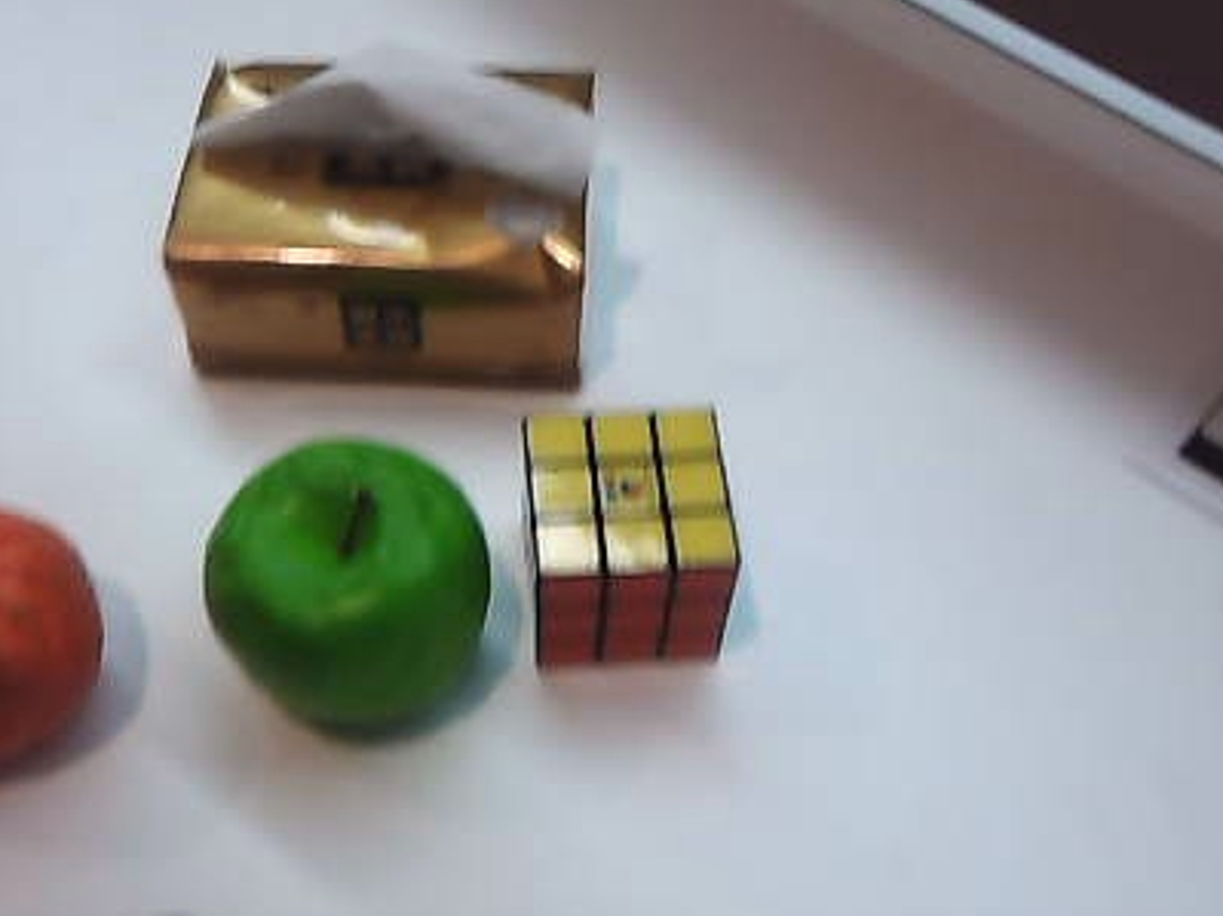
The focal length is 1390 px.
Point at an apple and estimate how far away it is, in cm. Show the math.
Position in the image: (344, 556)
Edge pixels: (251, 477), (455, 681)
Size in pixels = √((455 − 251)² + (681 − 477)²) = 288 px
Physical size ≈ 8.0 cm
Depth = focal length × physical size ÷ size in pixels = 1390 × 8.0 ÷ 288 = 38.6 cm
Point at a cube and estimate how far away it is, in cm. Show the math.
Position in the image: (632, 528)
Edge pixels: (625, 416), (640, 660)
Size in pixels = √((640 − 625)² + (660 − 416)²) = 244 px
Physical size ≈ 7.4 cm
Depth = focal length × physical size ÷ size in pixels = 1390 × 7.4 ÷ 244 = 42.2 cm
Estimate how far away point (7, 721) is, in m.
0.38
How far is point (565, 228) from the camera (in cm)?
44.5
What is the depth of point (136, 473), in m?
0.47
